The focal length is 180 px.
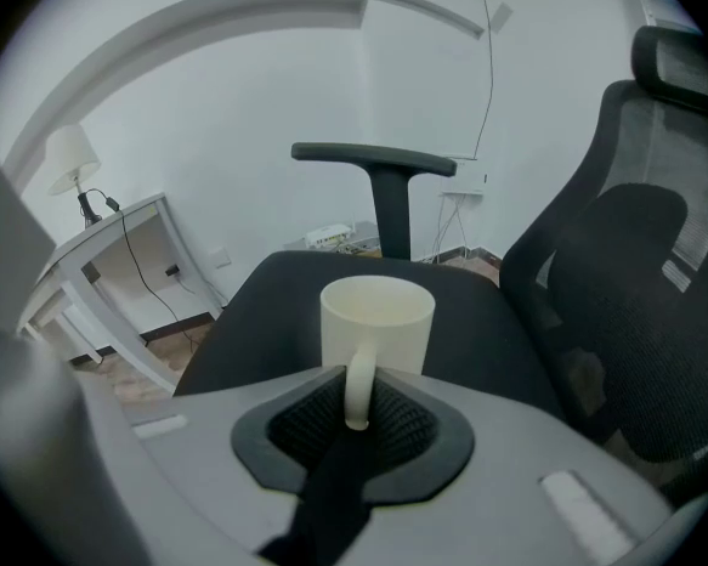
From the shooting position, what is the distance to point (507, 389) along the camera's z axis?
0.139m

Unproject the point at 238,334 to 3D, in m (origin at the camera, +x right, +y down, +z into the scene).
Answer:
(-0.134, 0.060, 0.189)

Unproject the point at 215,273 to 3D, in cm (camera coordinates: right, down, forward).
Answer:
(-69.3, -4.3, 79.5)

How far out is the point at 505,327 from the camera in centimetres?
19.6

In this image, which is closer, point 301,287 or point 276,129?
point 301,287

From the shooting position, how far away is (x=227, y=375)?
0.153 metres

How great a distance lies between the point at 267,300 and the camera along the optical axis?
0.737 ft

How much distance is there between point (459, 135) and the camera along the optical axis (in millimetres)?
673

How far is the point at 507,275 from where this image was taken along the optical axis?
27.4 cm

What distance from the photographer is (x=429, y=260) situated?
3.460 ft

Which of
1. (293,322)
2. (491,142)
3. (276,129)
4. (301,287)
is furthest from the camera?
(491,142)

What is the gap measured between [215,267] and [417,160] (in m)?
0.956

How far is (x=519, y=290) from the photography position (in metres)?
0.243

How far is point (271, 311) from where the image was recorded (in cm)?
21.2

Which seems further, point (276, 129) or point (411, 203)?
point (411, 203)

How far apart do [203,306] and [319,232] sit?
0.759 m

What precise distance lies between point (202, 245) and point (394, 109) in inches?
41.60

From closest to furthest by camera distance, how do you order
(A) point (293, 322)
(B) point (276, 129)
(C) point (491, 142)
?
(A) point (293, 322), (B) point (276, 129), (C) point (491, 142)

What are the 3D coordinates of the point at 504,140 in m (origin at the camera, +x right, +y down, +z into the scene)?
(0.740, -0.704, 0.597)

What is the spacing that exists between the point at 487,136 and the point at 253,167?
1125mm

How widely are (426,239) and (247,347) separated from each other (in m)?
1.009

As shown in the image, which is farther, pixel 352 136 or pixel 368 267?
pixel 352 136

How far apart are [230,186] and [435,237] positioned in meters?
1.046
